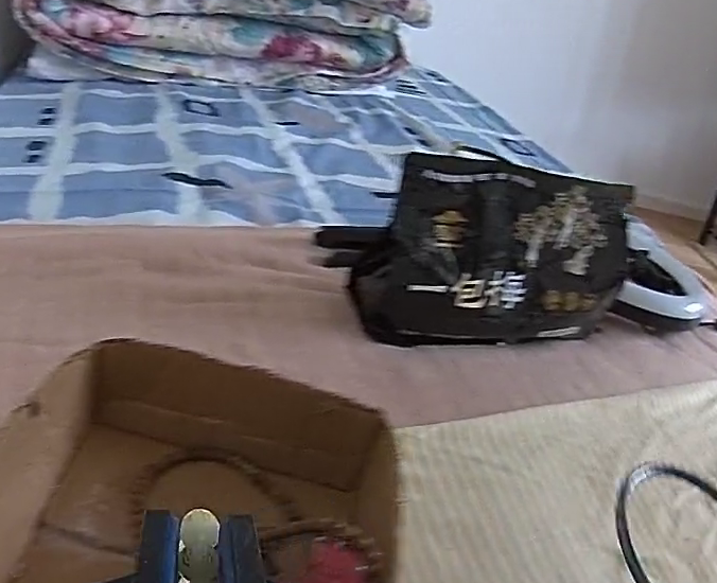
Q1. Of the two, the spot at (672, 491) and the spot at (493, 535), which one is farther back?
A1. The spot at (672, 491).

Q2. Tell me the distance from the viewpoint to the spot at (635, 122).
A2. 204.4 cm.

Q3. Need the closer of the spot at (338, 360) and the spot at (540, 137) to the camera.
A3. The spot at (338, 360).

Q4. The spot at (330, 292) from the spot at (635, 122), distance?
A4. 188.4 cm.

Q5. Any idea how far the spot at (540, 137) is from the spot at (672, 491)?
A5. 170.1 cm.

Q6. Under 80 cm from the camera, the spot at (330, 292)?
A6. Yes.

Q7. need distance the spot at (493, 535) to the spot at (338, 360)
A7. 17.4 cm.

